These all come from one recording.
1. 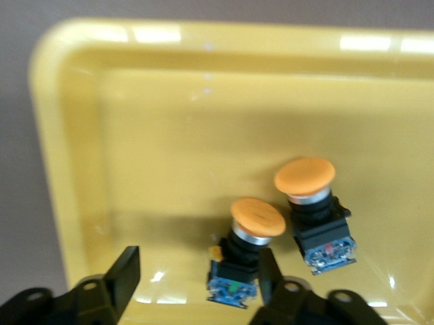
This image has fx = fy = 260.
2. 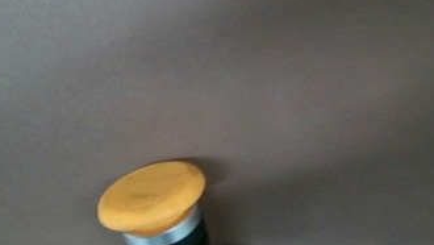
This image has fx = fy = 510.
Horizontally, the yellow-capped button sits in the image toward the left.
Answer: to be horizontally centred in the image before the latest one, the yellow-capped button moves left.
